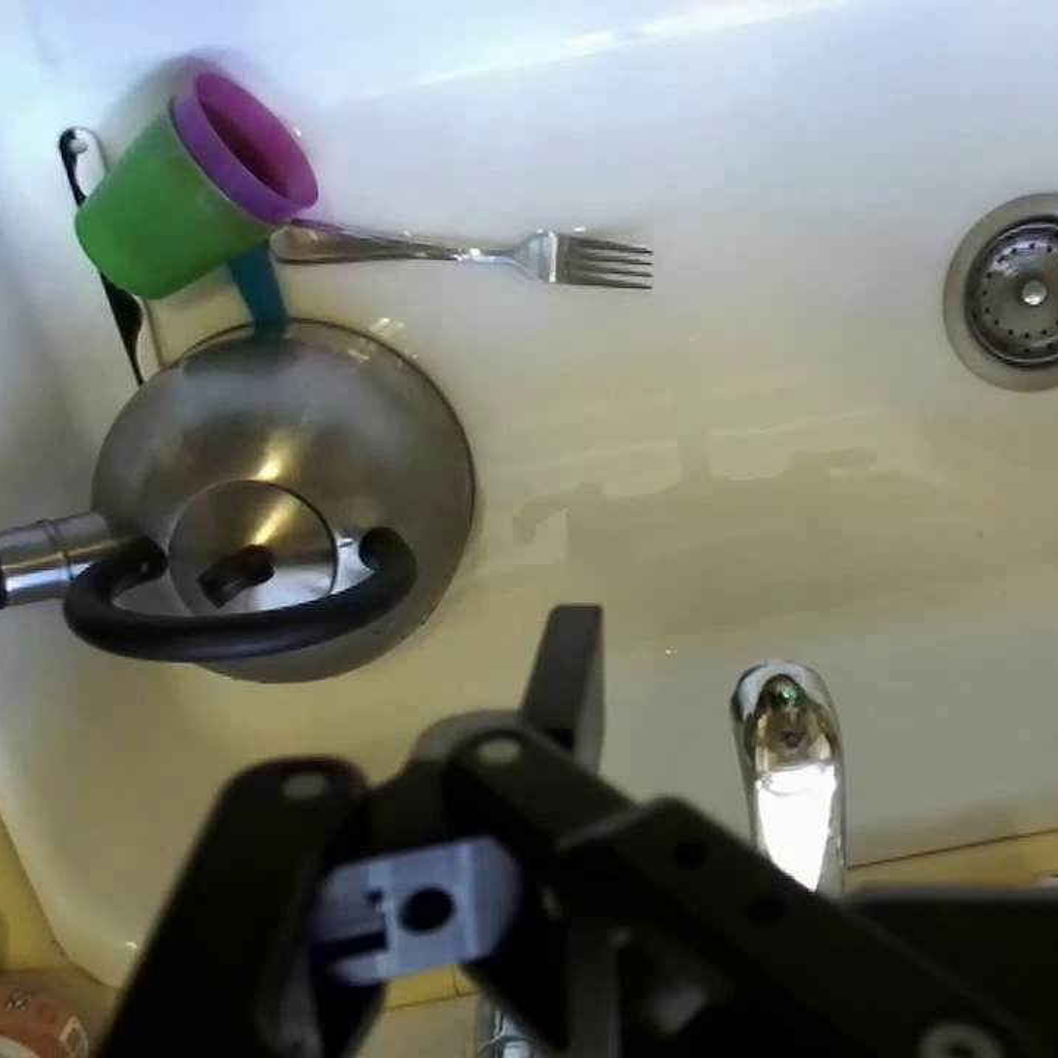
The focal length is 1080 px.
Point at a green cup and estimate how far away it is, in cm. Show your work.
Position in the image: (210, 181)
Edges: (113, 281), (276, 118)
Size in the image = sqrt((276 - 113)**2 + (281 - 118)**2) = 231 px
Physical size ~ 11.8 cm
Distance from the camera = focal length * physical size / size in the image = 1080 * 11.8 / 231 = 55.2 cm
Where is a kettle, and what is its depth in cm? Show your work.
Position in the image: (269, 531)
Edges: (113, 422), (315, 678)
Size in the image = sqrt((315 - 113)**2 + (678 - 422)**2) = 326 px
Physical size ~ 16.1 cm
Distance from the camera = focal length * physical size / size in the image = 1080 * 16.1 / 326 = 53.3 cm
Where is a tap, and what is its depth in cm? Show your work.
Position in the image: (785, 722)
Edges: (746, 787), (843, 771)
Size in the image = sqrt((843 - 746)**2 + (787 - 771)**2) = 98 px
Physical size ~ 2.6 cm
Distance from the camera = focal length * physical size / size in the image = 1080 * 2.6 / 98 = 28.7 cm
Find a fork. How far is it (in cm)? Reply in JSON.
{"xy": [563, 259], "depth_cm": 59.7}
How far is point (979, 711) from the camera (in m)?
0.608
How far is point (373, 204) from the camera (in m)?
0.587
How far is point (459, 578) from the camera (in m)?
0.662
